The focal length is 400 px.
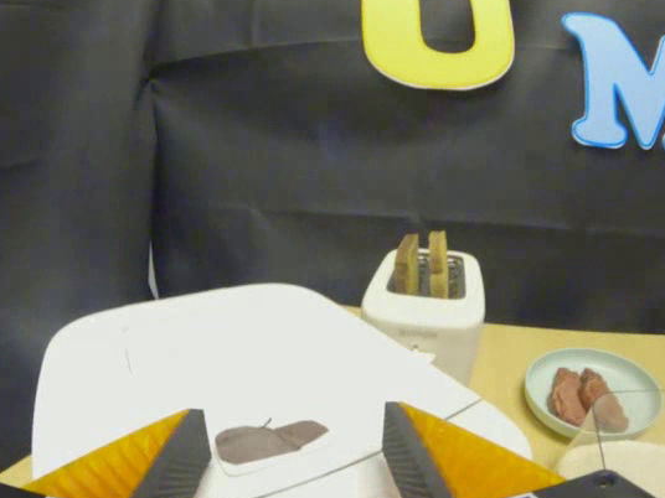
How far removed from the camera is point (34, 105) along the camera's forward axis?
1.948 feet

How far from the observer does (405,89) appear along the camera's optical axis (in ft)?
2.306

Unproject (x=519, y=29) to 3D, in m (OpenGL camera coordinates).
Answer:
(0.380, 0.479, -0.596)

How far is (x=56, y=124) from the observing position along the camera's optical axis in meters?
0.653

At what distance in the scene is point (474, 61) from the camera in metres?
0.643

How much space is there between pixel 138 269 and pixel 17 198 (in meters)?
0.382

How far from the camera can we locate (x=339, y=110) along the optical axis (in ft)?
2.466

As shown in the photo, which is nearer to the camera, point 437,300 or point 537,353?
point 437,300

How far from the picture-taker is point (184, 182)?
905 mm

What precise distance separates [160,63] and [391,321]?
0.888 meters

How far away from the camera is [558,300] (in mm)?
727

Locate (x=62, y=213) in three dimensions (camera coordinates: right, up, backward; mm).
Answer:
(-581, 87, -709)

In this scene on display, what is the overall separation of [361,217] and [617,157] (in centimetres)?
55.4

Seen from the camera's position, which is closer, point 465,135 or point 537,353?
point 537,353

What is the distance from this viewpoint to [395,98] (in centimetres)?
71.4

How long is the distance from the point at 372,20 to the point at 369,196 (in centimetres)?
42.0

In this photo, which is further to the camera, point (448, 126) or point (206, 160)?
point (206, 160)
